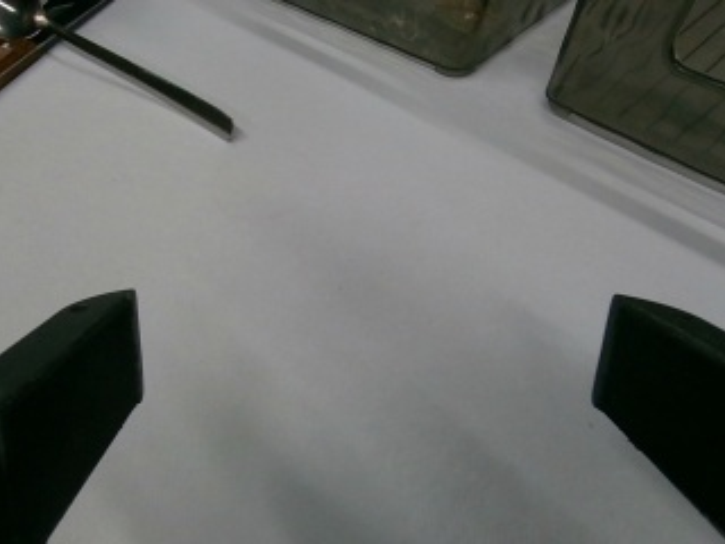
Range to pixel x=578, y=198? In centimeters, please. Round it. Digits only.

17

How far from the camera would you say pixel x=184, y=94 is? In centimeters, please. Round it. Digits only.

21

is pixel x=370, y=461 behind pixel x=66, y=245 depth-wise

no

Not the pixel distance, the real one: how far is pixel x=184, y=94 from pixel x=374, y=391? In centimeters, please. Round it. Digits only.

16

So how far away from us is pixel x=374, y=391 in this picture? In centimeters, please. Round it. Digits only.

13

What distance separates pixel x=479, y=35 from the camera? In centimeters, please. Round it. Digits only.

21

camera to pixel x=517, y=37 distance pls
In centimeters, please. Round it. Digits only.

23

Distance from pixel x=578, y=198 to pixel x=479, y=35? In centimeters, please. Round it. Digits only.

9

